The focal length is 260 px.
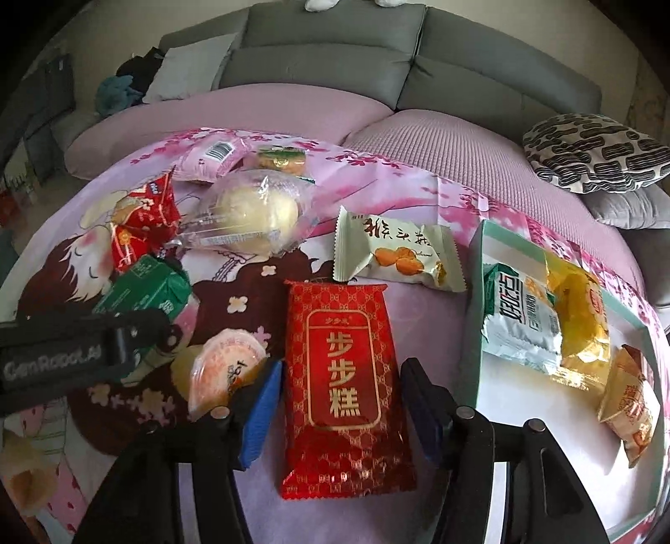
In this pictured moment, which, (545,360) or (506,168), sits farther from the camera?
(506,168)

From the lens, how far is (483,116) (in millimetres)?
574

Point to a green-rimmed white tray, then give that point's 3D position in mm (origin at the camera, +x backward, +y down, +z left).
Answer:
[475,301], at (-131, 4, -77)

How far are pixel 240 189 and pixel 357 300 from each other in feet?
0.324

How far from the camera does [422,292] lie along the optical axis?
15.9 cm

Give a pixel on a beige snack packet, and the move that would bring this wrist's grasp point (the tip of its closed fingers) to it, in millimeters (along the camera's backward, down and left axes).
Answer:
[394, 255], offset (-23, -60, -32)

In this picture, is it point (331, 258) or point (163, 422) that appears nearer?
point (163, 422)

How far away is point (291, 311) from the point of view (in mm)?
131

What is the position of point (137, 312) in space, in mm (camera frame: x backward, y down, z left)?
(-95, 8, 96)

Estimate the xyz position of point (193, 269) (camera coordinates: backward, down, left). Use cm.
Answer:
(-15.2, -1.7, 9.8)

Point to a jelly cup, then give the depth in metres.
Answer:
(226, 373), 0.095 metres

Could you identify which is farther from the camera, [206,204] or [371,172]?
[371,172]

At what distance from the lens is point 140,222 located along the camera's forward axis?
0.119 metres

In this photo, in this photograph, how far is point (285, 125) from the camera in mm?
382

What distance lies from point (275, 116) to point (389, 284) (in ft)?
1.481

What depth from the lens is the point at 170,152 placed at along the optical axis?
25.4 centimetres

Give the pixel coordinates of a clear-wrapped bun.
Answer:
(251, 213)

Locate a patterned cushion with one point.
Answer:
(595,155)

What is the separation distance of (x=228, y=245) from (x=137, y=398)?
0.349 ft

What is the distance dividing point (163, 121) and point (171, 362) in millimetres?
701

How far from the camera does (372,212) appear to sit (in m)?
0.206

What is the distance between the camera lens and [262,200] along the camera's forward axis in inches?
5.56

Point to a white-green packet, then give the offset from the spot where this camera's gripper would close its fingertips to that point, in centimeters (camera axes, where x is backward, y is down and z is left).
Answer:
(524,322), offset (2.2, -2.2, -9.4)
